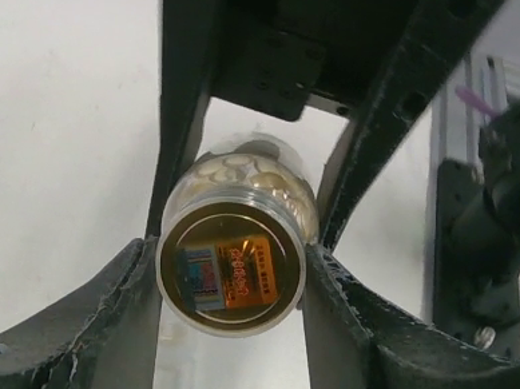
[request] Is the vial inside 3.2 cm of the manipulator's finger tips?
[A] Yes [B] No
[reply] [A]
